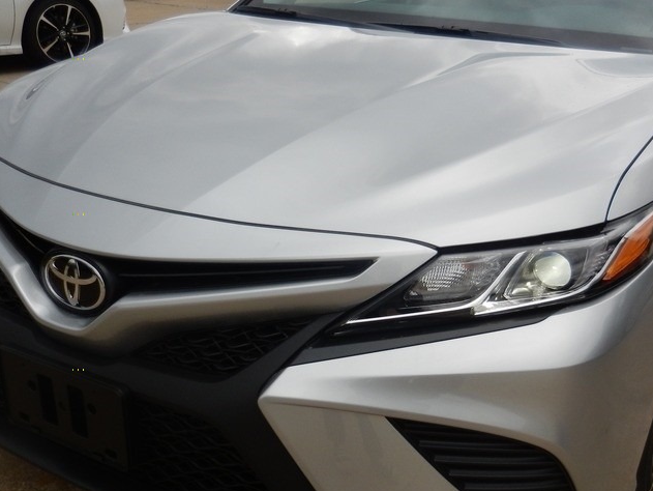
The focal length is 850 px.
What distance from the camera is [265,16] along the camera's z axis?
277cm

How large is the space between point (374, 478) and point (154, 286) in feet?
1.60

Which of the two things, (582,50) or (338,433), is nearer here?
(338,433)

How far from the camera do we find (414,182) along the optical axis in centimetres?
151

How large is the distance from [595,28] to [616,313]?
3.84ft

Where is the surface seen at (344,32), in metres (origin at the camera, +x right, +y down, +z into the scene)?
(0.05, -0.60, 2.42)

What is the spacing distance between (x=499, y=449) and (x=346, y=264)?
0.39 m

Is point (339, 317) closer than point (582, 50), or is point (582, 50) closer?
point (339, 317)

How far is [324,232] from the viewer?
1408mm

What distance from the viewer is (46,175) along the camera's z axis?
1.70m

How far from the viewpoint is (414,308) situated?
4.52ft

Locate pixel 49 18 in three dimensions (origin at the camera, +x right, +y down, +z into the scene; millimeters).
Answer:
(-2218, -1825, 7046)

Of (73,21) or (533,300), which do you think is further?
(73,21)

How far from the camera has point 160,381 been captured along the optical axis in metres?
1.45

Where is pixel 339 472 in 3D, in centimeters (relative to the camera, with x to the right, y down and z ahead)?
(2, 37, 137)

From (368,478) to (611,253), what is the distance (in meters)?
0.56

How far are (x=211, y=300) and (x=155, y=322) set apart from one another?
0.11m

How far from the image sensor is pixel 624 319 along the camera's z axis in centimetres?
142

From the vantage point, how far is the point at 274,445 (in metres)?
1.38

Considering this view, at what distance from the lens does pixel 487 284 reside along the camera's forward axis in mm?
1387

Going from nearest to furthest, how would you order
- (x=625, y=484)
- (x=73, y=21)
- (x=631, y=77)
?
(x=625, y=484), (x=631, y=77), (x=73, y=21)

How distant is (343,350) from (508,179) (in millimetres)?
439

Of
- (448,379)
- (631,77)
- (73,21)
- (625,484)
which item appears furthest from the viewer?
(73,21)
